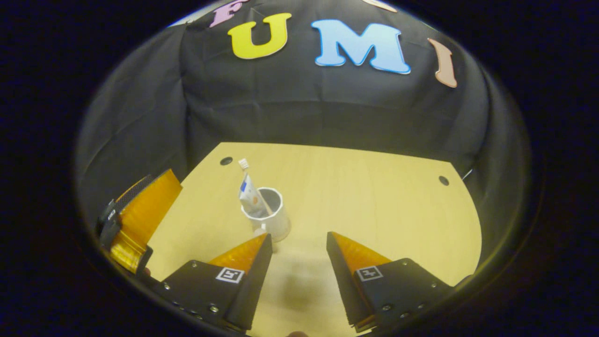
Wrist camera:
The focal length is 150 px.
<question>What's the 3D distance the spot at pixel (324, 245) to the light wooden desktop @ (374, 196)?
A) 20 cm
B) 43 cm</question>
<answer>A</answer>
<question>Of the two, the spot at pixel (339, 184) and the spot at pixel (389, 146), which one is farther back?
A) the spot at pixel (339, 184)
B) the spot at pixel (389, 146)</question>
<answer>B</answer>
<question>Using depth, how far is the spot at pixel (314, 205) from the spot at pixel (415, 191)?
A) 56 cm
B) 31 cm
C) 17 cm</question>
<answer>B</answer>
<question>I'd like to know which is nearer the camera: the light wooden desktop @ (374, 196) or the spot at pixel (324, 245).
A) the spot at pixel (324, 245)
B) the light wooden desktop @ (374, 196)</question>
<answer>A</answer>
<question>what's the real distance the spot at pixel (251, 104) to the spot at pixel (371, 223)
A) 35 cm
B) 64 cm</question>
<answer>B</answer>
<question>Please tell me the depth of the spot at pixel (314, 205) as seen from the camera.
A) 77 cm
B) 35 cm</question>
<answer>B</answer>
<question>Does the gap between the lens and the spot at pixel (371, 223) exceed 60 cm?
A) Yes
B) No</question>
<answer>B</answer>
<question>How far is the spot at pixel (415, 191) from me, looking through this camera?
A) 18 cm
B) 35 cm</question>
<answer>B</answer>
